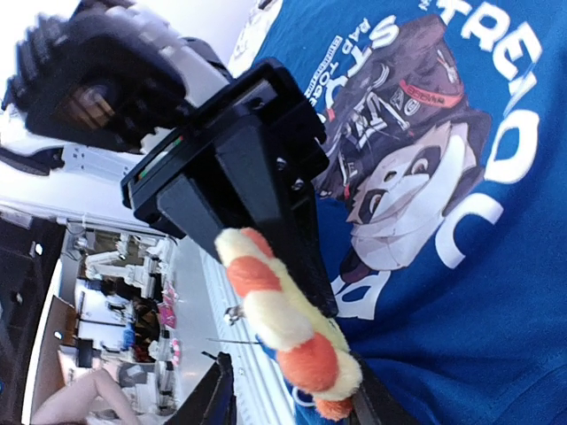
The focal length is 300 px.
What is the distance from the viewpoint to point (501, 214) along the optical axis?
0.342ft

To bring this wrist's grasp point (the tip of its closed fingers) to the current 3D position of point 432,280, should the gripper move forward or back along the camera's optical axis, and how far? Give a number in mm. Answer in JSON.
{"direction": "forward", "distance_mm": 29}

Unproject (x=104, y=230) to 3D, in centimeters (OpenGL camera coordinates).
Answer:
(-55.3, -5.9, -81.4)

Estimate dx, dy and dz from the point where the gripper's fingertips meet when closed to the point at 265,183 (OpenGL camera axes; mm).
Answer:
(-8, 63, -16)

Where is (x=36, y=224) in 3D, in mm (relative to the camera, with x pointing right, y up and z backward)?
(-861, -45, -806)

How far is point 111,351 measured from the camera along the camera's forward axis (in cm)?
278.1

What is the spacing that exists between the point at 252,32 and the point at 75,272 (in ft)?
3.362

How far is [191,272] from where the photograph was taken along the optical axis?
642mm

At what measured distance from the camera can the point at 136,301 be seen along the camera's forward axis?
335.5 cm

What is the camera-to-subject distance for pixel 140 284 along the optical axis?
4.465 ft

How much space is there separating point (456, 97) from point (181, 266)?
29.48 inches

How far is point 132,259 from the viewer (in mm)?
1358

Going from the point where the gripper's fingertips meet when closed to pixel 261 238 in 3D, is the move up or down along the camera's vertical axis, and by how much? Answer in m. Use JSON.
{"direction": "up", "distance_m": 0.044}

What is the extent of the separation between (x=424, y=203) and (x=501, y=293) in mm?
62

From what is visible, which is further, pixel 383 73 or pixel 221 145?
pixel 383 73

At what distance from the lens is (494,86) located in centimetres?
11.7

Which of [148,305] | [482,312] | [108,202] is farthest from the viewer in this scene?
[148,305]

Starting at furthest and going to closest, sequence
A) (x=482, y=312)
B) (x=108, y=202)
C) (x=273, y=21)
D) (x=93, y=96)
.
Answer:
(x=108, y=202), (x=273, y=21), (x=482, y=312), (x=93, y=96)

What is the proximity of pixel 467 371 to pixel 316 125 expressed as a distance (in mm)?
135

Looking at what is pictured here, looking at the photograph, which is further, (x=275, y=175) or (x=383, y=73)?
(x=383, y=73)

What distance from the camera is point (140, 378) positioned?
142.7cm

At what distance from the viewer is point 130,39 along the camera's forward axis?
0.063 meters

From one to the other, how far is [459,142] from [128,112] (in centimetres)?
14.8

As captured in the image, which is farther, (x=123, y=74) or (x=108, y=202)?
(x=108, y=202)

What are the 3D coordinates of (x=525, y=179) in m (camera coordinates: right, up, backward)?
(0.100, 0.013, -0.097)

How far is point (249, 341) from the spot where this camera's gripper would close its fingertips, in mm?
269

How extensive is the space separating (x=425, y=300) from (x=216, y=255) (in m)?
0.096
